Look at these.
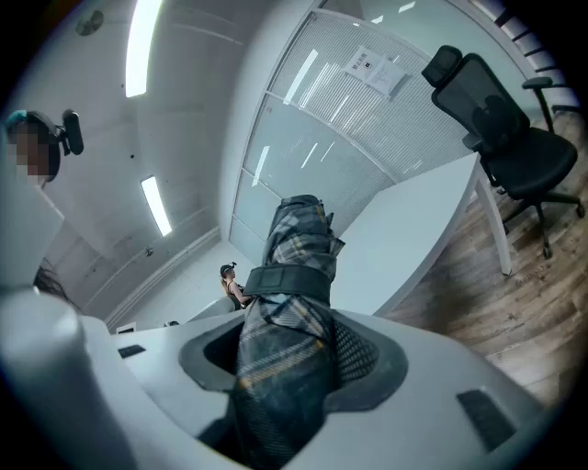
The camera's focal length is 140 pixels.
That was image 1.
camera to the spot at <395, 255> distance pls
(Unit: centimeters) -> 45 cm
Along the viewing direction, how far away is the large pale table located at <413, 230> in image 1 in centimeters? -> 43 cm
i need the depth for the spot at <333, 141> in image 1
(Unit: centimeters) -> 118 cm
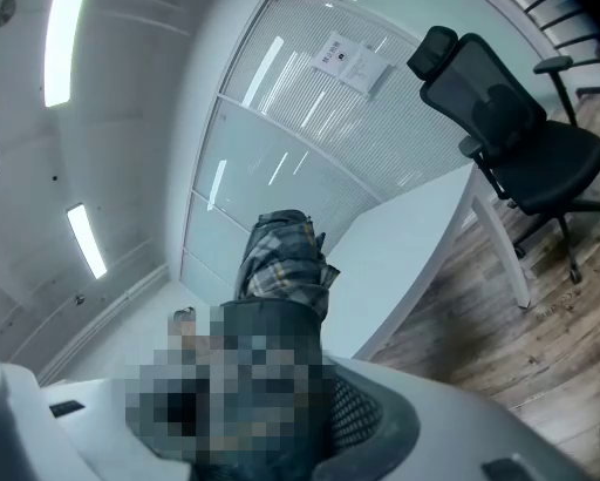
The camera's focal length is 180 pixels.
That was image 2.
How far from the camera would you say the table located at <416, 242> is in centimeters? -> 51 cm
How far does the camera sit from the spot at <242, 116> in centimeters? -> 134 cm
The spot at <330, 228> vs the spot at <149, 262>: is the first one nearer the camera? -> Yes
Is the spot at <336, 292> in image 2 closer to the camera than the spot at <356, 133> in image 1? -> Yes
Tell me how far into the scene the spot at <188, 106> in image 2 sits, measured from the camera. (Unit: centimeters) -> 137 cm
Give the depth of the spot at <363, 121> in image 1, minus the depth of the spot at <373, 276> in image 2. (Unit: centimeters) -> 35 cm
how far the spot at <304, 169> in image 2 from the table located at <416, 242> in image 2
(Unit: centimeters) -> 113 cm
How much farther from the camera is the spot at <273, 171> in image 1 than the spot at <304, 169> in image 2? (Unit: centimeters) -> 23 cm
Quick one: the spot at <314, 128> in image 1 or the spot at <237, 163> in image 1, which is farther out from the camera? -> The spot at <237, 163> in image 1
